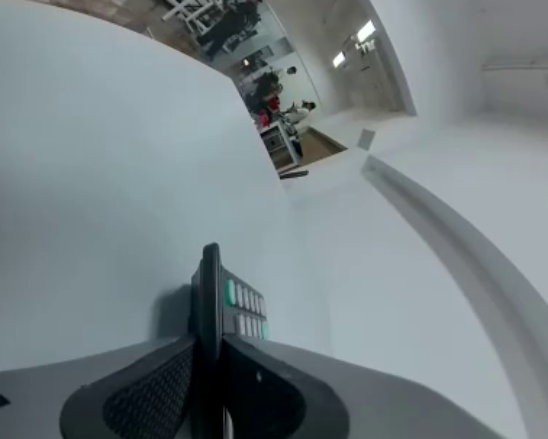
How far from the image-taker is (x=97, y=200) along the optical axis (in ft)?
0.27

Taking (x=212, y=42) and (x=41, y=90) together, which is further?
(x=212, y=42)

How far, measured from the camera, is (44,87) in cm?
6.1

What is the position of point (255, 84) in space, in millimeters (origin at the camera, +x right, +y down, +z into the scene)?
(-217, -2527, 3827)

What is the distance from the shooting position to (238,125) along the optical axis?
425 mm

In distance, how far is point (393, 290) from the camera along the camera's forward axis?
2.831 feet

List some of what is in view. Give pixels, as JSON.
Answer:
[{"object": "calculator", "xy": [234, 294]}]

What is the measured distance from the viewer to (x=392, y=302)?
0.82 m

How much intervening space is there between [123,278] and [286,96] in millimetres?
5163

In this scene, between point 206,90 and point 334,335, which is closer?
point 206,90

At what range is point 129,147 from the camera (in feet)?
0.38

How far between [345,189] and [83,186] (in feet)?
6.21

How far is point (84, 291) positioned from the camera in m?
0.06

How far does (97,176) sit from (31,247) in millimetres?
52

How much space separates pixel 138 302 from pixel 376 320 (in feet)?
2.90

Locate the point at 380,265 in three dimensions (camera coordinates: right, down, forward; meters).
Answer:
(0.492, 0.203, 1.009)

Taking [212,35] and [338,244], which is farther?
[212,35]

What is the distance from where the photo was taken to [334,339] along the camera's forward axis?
0.78 meters
